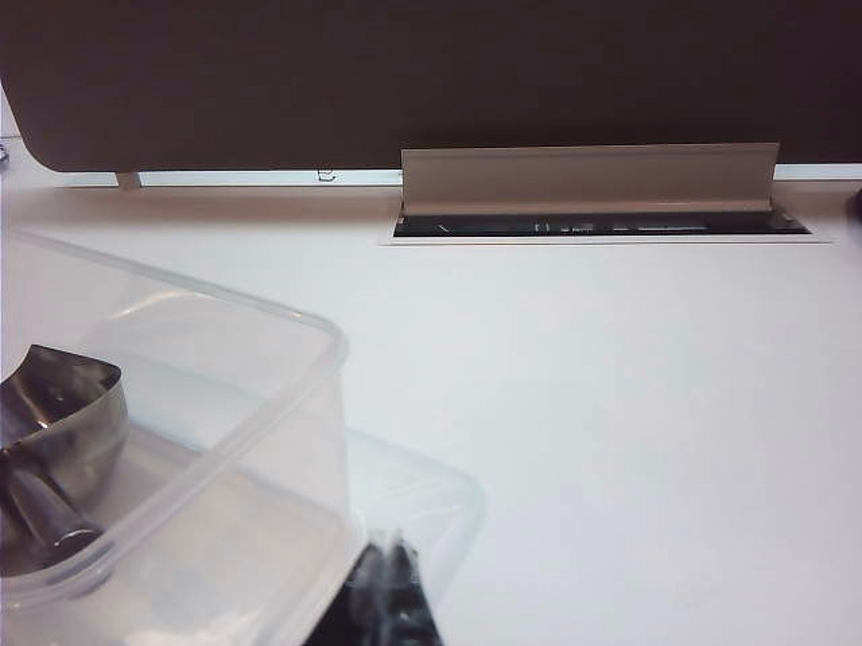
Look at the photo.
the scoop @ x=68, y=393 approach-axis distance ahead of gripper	18.7 cm
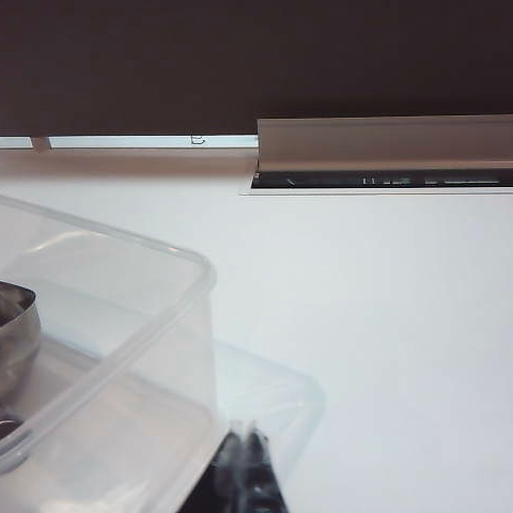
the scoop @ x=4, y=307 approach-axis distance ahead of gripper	18.6 cm
